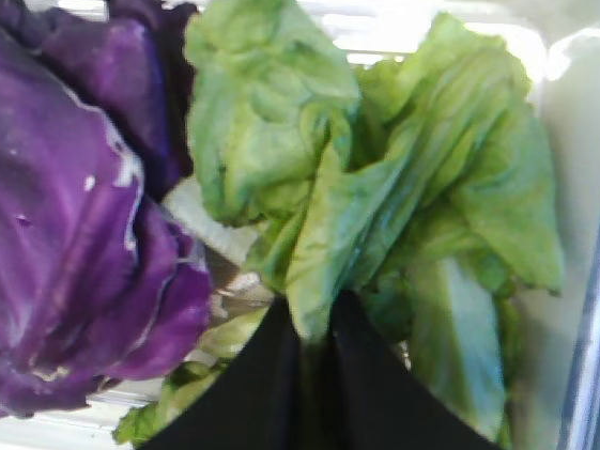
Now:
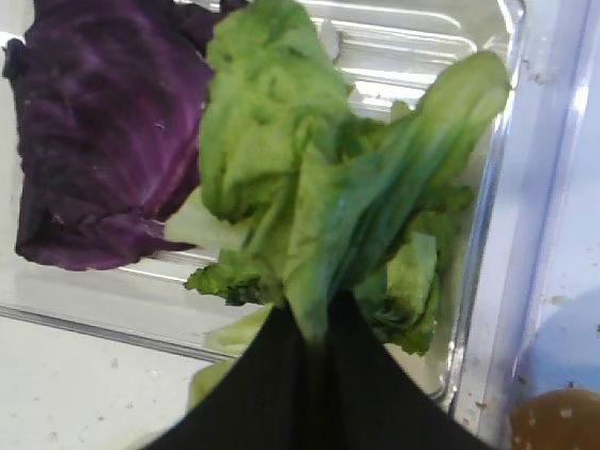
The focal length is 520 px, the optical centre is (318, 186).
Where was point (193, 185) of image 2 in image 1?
[88, 314]
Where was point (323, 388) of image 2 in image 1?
on the gripper
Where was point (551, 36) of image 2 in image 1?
out of view
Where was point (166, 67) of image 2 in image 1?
[17, 123]
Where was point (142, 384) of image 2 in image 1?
out of view
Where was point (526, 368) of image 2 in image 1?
out of view
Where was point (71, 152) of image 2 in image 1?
out of view
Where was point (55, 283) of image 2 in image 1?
out of view
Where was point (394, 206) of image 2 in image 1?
moved
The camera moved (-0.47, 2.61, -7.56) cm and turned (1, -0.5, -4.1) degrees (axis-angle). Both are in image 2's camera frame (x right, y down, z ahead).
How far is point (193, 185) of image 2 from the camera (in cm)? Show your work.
Same point in image 1: (88, 314)
Lens distortion: small
With the camera's turn undone = (88, 314) rotated by (-1, 0.5, 4.1) degrees = (84, 306)
Shift in y = 306 - 185 = 121 px
Pixels from centre = 306 - 186 = 120 px
Depth = (focal length · move down - pixels from centre · move ahead) / shift = (520 · 2.61 - 120 · (-7.56)) / 121 = (1357.2 - (-907.2)) / 121 = 2264.4 / 121 = 18.7 cm
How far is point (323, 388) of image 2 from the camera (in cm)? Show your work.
Same point in image 1: it moves with the camera, so can't triangulate
Depth by eye ≈ 9.6 cm
